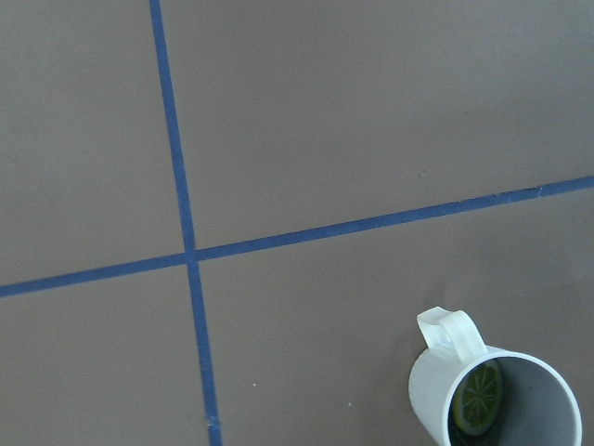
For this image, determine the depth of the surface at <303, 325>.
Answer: Estimated at 35.6 cm.
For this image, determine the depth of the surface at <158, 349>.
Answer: Estimated at 35.2 cm.
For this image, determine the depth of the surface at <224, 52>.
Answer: Estimated at 39.0 cm.
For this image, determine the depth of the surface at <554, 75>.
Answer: Estimated at 38.8 cm.
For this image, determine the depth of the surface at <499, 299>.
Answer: Estimated at 35.9 cm.
